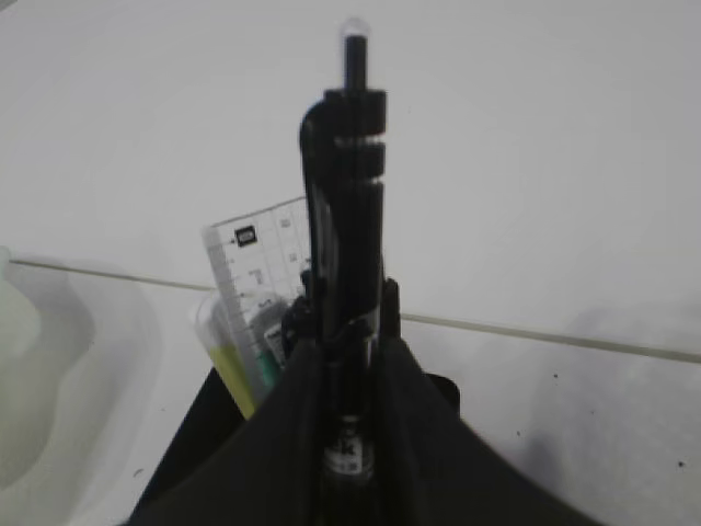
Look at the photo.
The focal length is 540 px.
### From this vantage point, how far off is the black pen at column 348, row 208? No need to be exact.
10 centimeters

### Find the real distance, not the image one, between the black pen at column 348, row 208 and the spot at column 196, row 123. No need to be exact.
40 centimeters

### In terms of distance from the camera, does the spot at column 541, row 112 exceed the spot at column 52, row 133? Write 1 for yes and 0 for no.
0

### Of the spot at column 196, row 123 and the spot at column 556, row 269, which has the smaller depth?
the spot at column 556, row 269

